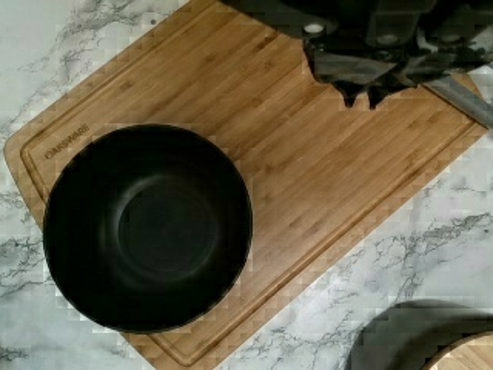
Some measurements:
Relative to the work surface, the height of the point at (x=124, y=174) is 4 cm.
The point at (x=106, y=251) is 3 cm above the work surface.
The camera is 47 cm above the work surface.
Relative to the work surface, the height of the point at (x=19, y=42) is 0 cm.
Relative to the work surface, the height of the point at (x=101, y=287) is 5 cm.
